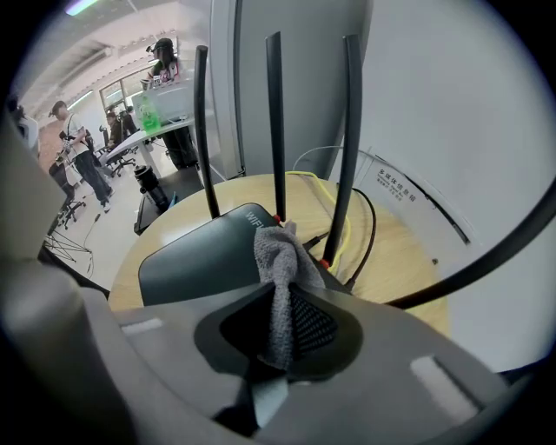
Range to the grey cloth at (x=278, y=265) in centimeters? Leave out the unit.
10.4
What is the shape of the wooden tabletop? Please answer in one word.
Round
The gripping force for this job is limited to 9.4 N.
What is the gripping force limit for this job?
9.4 N
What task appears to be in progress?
Wiping a router with a cloth
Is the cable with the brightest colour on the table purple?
No, that cable is yellow.
